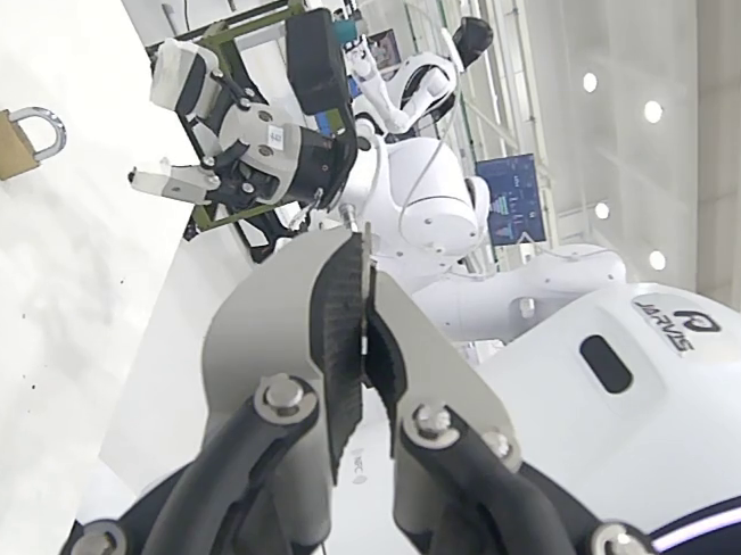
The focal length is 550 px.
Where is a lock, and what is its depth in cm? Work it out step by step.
Pixel: (14, 145)
Edges: (8, 111), (31, 170)
Size in the image = √((31 − 8)² + (170 − 111)²) = 63 px
Actual size ≈ 4.3 cm
Depth = focal length × actual size / size in the image = 550 × 4.3 / 63 = 37.5 cm
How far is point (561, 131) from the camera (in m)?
5.838
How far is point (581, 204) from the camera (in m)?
6.057
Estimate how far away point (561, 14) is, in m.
5.415
